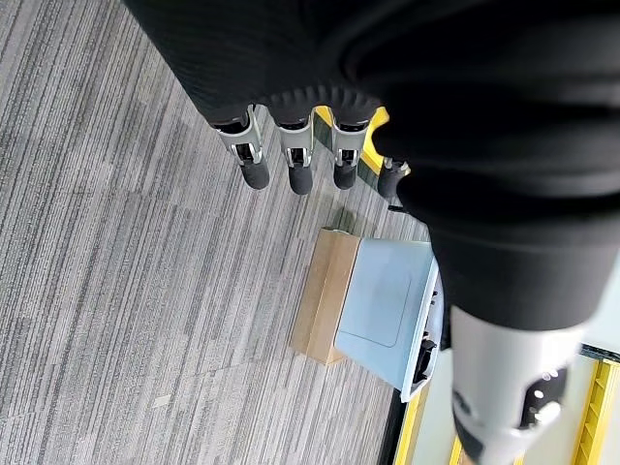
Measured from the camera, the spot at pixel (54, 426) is 47.6 cm away.
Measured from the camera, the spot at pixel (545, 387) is 6.9 cm away.
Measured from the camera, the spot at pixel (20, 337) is 41.7 cm away.
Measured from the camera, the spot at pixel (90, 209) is 45.5 cm away.
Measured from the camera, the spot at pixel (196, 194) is 59.0 cm away.
